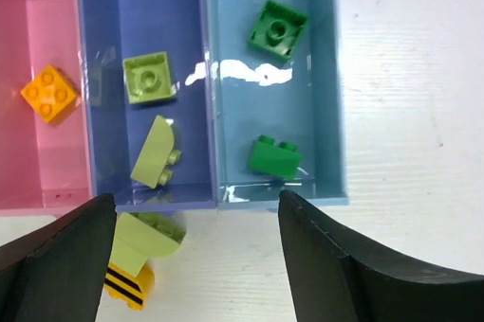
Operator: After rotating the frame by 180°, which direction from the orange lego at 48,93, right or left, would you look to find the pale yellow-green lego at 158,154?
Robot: Left.
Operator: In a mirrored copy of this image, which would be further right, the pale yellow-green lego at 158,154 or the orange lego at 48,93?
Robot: The orange lego.
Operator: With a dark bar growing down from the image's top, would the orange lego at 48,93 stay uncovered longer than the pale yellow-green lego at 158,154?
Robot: No.
